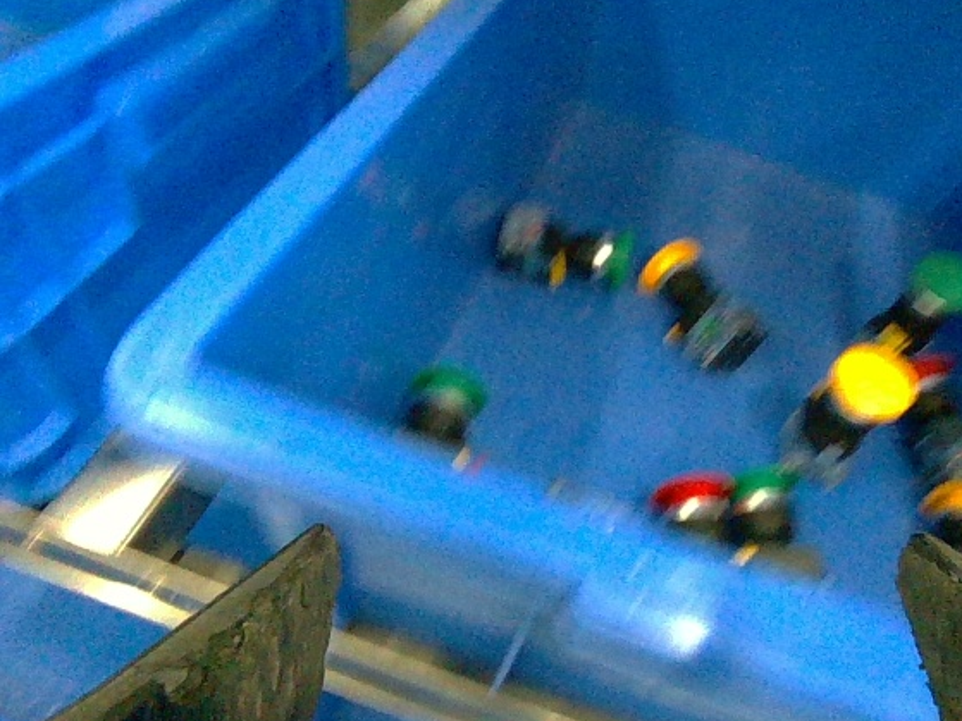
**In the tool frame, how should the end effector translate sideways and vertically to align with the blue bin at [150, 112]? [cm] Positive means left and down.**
[+16.1, -3.5]

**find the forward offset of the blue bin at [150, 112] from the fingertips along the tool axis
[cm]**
20.2

